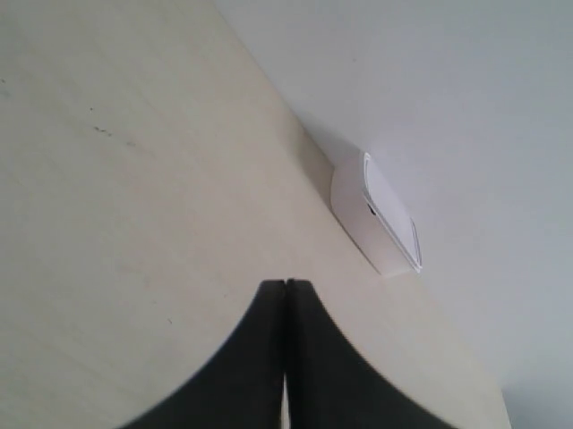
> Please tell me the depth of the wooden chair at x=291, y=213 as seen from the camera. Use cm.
not visible
